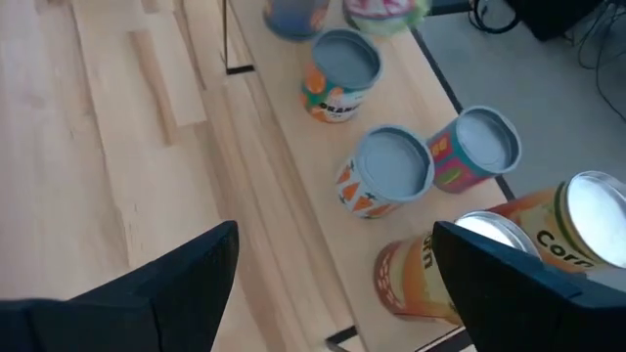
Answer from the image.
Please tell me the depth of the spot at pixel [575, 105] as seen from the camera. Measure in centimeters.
190.5 centimeters
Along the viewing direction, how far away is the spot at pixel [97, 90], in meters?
0.427 meters
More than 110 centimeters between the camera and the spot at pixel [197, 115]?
no
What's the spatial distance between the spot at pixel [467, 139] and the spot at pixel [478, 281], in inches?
8.7 inches
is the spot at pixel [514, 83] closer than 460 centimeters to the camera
yes
